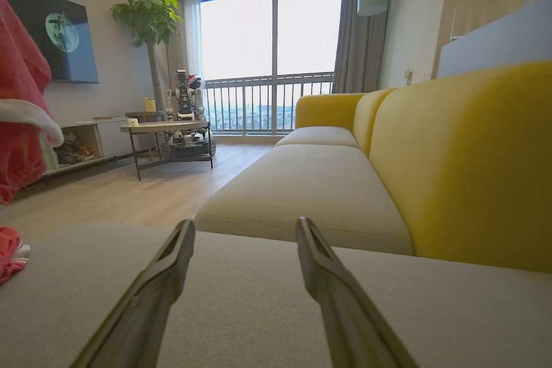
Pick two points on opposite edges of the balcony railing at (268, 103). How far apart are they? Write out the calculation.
Real size ~ 75.0 cm
Edges: (267, 76), (271, 134)
Apparent size = sqrt((271 - 267)**2 + (134 - 76)**2) = 58 px
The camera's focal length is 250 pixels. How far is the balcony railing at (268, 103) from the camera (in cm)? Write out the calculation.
Depth = focal length * real size / apparent size = 250 * 75.0 / 58 = 323.3 cm
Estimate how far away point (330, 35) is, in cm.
291.0
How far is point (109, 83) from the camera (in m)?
2.59
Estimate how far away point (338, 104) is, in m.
2.24
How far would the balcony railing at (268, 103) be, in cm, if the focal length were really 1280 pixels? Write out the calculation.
Depth = focal length * real size / apparent size = 1280 * 75.0 / 58 = 1655.2 cm
